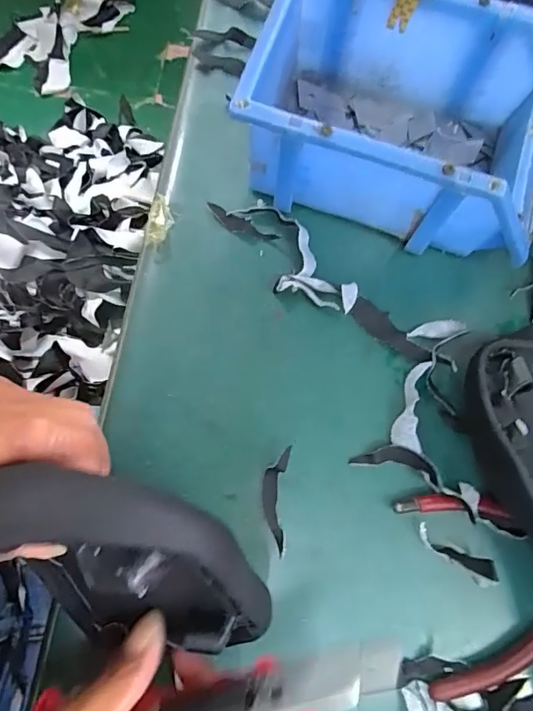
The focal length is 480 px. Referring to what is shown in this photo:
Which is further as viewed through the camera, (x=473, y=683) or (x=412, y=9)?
(x=412, y=9)

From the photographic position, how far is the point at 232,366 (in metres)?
0.281

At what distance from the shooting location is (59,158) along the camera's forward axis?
3.506 feet

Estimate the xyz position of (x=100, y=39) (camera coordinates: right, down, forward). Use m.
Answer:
(-0.435, -0.828, 1.253)

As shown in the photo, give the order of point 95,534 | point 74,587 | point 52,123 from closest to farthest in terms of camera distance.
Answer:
point 95,534 → point 74,587 → point 52,123

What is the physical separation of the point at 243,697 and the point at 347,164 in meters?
0.253

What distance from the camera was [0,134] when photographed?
115.0 centimetres

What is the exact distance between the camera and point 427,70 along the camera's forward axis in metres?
0.304

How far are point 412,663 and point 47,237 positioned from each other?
90.6cm

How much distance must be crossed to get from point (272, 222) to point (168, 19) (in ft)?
4.189

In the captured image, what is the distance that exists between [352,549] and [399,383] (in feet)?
0.322

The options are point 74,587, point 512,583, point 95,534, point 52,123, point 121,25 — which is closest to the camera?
point 95,534

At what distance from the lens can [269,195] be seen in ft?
1.012

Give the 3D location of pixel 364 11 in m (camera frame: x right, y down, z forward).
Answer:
(0.058, -0.205, 0.284)

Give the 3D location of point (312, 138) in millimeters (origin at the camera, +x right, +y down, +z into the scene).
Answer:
(23, -109, 240)

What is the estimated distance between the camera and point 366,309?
0.293m

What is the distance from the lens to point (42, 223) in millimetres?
923

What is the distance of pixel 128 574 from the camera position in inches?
5.69

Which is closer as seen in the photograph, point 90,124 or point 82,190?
point 82,190

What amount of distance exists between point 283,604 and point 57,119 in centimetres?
123.0

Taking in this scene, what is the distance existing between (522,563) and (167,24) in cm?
146.3

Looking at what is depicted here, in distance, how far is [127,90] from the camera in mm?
1204

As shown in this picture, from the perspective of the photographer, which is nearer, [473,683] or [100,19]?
[473,683]
